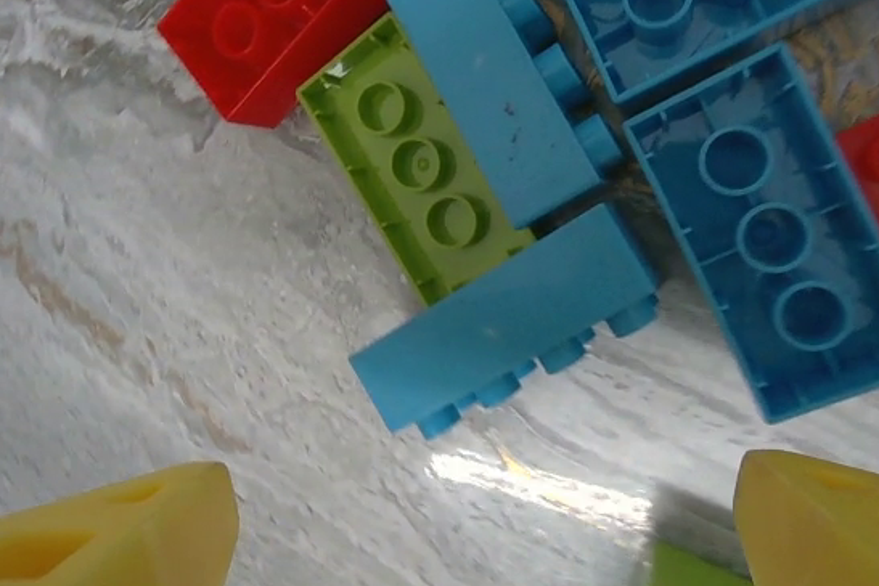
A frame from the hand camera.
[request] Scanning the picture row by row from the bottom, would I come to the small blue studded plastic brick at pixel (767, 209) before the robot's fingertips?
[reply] no
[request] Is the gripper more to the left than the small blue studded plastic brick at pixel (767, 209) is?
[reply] yes
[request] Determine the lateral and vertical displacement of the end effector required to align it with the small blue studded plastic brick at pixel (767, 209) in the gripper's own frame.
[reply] 5 centimeters right / 3 centimeters up
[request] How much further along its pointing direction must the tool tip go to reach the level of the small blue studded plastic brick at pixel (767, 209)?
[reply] 4 centimeters
